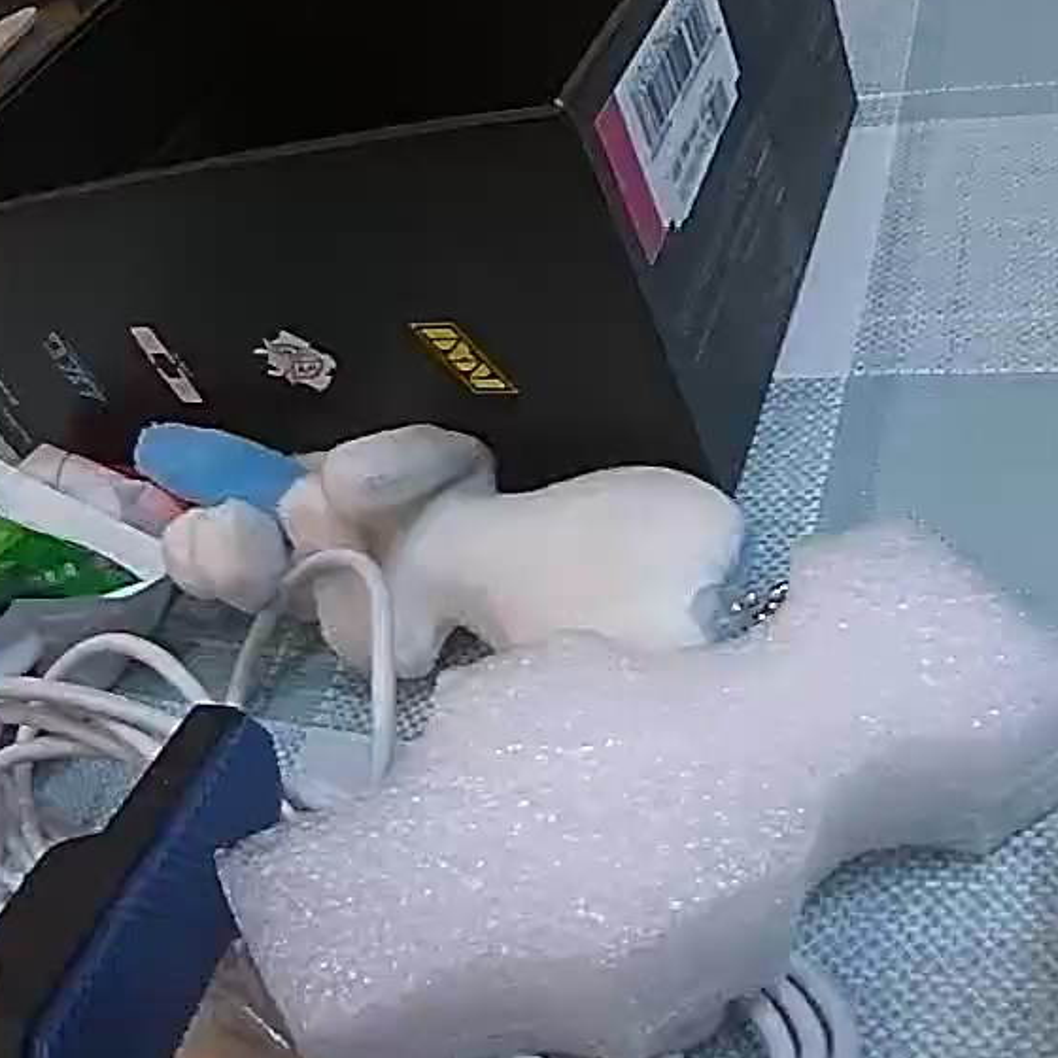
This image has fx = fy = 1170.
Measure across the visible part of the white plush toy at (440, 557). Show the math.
Actual span ≈ 3.2 cm
Opposite edges: (439, 429), (441, 646)
Span in the image = √((441 - 439)² + (646 - 429)²) = 217 px
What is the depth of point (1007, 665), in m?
0.126
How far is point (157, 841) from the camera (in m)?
0.086
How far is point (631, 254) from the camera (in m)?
0.145
